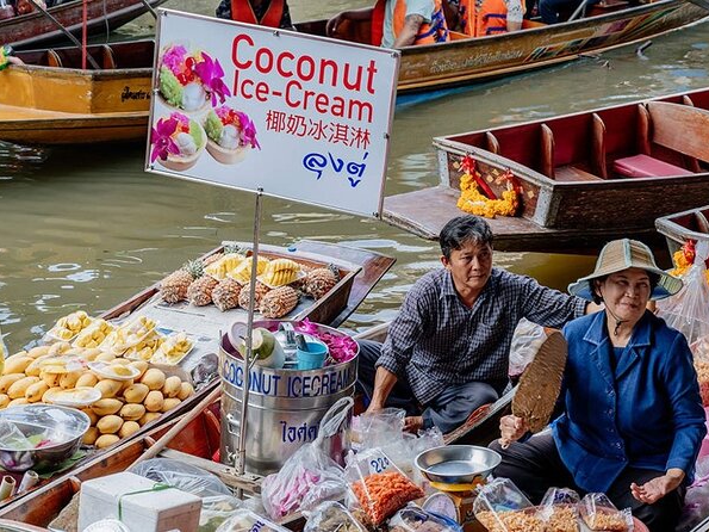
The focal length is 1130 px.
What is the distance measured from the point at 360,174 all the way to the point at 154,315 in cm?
231

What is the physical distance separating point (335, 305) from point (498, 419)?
1.62m

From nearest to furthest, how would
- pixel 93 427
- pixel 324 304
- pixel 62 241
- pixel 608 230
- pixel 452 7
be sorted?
pixel 93 427, pixel 324 304, pixel 608 230, pixel 62 241, pixel 452 7

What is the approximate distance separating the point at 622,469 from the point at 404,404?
122 cm

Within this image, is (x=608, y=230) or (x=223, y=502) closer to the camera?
(x=223, y=502)

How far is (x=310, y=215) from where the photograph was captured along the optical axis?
873 centimetres

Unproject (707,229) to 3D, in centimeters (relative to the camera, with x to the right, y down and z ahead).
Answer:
(186, -19, 599)

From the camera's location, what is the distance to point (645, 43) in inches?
551

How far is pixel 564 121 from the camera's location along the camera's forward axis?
299 inches

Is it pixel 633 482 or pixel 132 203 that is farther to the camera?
pixel 132 203

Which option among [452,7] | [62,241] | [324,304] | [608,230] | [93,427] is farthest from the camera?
[452,7]

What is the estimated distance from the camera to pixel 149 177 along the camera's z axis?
9.48m

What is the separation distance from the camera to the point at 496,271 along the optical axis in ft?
14.7

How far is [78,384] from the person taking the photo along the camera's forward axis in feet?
14.3

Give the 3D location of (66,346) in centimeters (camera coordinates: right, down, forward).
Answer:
(-124, 35, 485)

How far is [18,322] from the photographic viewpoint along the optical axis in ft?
22.2

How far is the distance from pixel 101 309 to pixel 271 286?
1.83 meters

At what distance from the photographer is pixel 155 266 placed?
7.68 metres

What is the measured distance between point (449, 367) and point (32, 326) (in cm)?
319

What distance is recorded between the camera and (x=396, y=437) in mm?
4112

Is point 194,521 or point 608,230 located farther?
point 608,230

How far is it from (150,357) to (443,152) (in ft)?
8.56

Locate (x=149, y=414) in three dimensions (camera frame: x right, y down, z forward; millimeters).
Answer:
(-806, 583, 4422)
